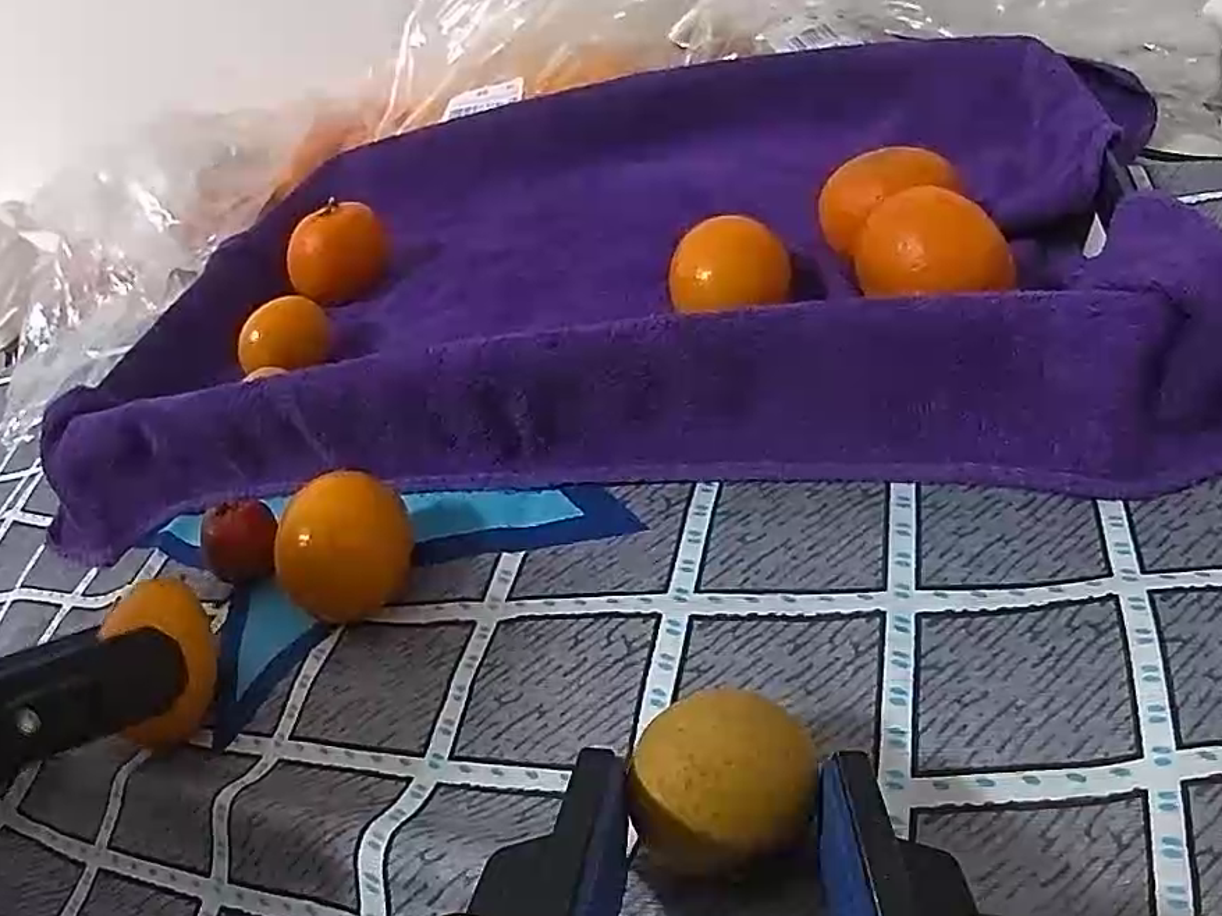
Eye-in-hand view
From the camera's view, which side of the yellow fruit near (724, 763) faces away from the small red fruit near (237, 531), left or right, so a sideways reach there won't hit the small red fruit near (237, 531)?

right

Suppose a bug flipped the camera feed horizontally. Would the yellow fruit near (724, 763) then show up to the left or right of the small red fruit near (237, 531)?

left

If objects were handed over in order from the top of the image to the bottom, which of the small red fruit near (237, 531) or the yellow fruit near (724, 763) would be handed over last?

the yellow fruit

